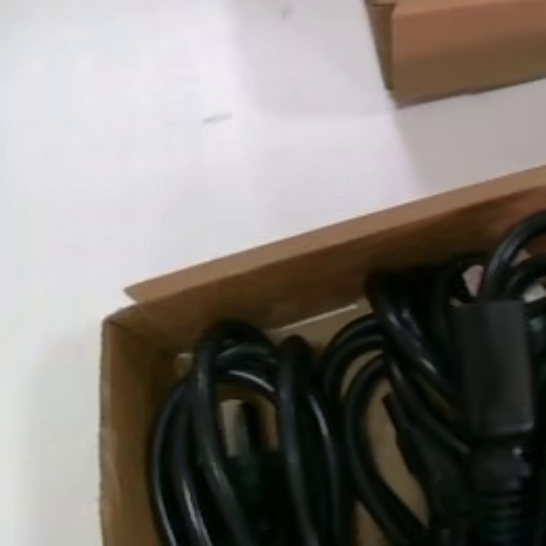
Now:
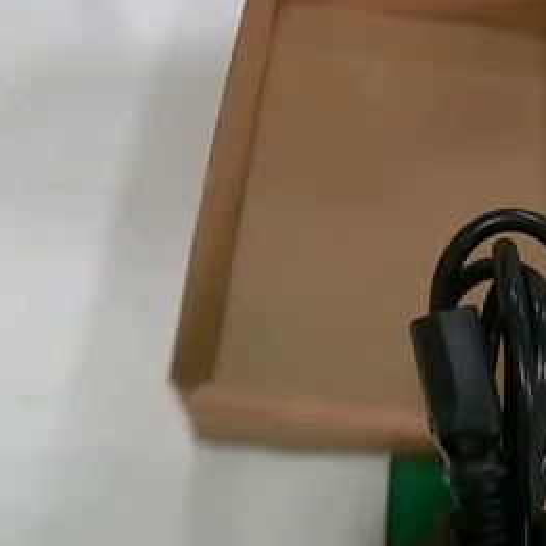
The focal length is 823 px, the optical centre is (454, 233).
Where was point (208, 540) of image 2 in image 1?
[438, 185]
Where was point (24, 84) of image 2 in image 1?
out of view
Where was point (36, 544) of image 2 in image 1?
[277, 232]
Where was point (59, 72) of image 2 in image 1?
out of view
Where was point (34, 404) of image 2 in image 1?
[220, 119]
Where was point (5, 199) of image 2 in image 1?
out of view
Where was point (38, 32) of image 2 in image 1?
out of view
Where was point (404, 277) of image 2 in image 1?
out of view
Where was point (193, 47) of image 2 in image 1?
out of view
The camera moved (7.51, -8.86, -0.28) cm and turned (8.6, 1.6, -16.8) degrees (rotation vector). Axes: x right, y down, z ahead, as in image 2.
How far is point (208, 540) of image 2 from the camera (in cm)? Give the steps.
In image 1: (438, 185)
Lens distortion: small
With the camera's turn undone = (438, 185) rotated by (-8.6, -1.6, 16.8) degrees = (412, 301)
Disparity in y = 301 − 540 = -239 px
Pixels from centre = 301 − 233 = 68 px
Depth = (focal length × move down − pixels from centre × move ahead) ÷ disparity = (823 × (-8.86) − 68 × (-0.28)) ÷ (-239) = (-7291.78 − (-19.04)) ÷ (-239) = -7272.74 ÷ (-239) = 30.4 cm
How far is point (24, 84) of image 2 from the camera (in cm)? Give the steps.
In image 1: out of view, so can't triangulate
Depth ≈ 39.1 cm
